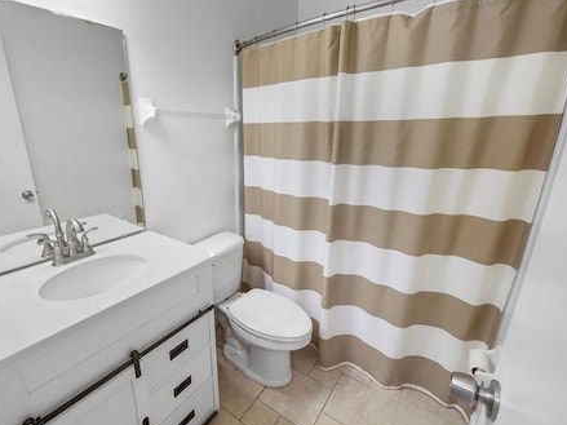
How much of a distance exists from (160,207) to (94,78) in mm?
661

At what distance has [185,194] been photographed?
1.54 m

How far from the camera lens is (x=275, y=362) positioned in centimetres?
151

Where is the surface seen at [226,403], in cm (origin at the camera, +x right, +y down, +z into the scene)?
(-31, 99, 141)

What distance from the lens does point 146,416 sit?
3.03ft

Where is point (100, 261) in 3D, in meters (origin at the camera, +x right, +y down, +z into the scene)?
(-0.76, 0.20, 1.02)

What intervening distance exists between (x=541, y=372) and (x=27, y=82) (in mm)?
1521

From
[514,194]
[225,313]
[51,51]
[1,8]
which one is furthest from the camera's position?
[225,313]

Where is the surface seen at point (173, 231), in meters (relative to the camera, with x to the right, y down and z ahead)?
(-0.65, 0.11, 1.51)

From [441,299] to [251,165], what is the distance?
124 cm

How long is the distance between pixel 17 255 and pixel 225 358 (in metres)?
1.25

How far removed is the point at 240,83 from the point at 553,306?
1.74 meters

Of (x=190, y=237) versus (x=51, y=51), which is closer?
(x=51, y=51)

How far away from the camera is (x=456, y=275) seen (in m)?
1.38

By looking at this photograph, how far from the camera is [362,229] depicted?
4.95 feet

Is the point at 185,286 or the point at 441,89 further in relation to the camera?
the point at 441,89

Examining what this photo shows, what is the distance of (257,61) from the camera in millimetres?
1608

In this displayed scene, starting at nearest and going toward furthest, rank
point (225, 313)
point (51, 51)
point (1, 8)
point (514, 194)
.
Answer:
point (1, 8) → point (51, 51) → point (514, 194) → point (225, 313)

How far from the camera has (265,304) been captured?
1.56 metres

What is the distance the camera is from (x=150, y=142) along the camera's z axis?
1.31 meters

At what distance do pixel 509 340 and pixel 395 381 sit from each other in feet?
3.96

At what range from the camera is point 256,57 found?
161 cm

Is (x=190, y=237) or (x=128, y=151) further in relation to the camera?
(x=190, y=237)
